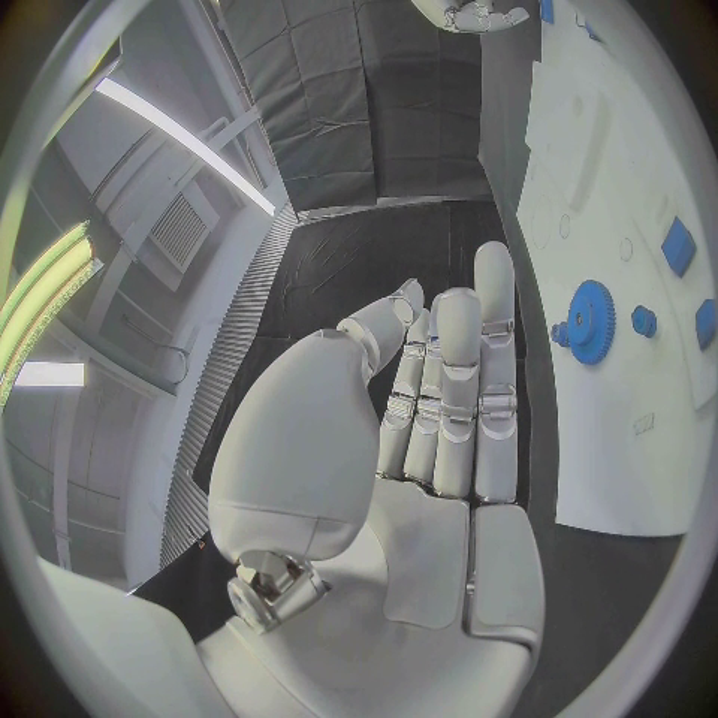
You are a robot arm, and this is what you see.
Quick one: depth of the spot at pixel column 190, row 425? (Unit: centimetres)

124.8 cm

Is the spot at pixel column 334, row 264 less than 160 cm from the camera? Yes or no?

yes

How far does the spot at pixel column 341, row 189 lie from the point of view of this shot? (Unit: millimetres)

1139 mm

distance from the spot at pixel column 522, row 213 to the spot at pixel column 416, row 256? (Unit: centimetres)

75.1 cm

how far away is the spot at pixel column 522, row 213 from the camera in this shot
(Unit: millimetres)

236 mm

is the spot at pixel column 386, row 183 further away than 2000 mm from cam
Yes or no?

no

